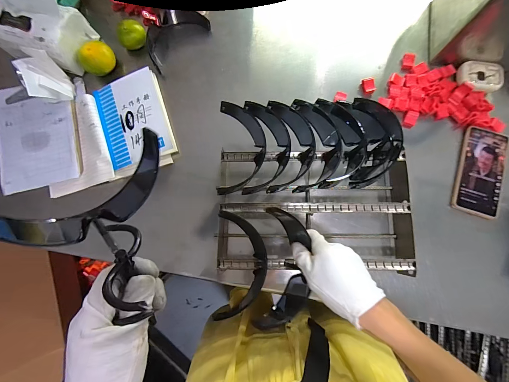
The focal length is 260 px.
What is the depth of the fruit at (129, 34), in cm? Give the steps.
Edges: (131, 18), (131, 51)
Physical span ≈ 6.4 cm
Span in the image = 51 - 18 = 33 px
Depth = focal length * physical span / span in the image = 260 * 6.4 / 33 = 50.4 cm
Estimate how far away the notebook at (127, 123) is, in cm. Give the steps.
Edges: (104, 85), (130, 173)
Physical span ≈ 17.4 cm
Span in the image = sqrt((130 - 104)^2 + (173 - 85)^2) = 92 px
Depth = focal length * physical span / span in the image = 260 * 17.4 / 92 = 49.2 cm
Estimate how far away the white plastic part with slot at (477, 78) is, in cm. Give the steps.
Edges: (456, 73), (504, 79)
Physical span ≈ 9.2 cm
Span in the image = sqrt((504 - 456)^2 + (79 - 73)^2) = 48 px
Depth = focal length * physical span / span in the image = 260 * 9.2 / 48 = 49.8 cm
